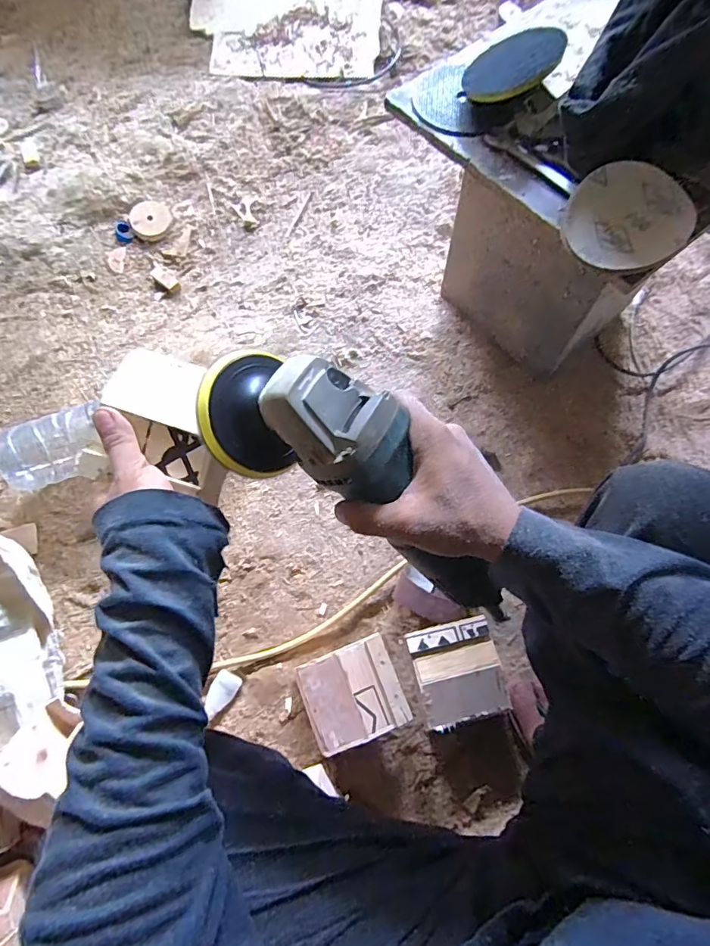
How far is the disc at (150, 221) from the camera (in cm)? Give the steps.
Edge pixels: (127, 219), (173, 219)
True size ≈ 8.1 cm
Size in the image = 173 − 127 = 46 px
Focal length ≈ 480 px
Depth = focal length × true size / size in the image = 480 × 8.1 / 46 = 84.5 cm
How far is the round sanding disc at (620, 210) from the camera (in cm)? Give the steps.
Edge pixels: (561, 217), (697, 217)
True size ≈ 11.4 cm
Size in the image = 697 − 561 = 136 px
Depth = focal length × true size / size in the image = 480 × 11.4 / 136 = 40.2 cm
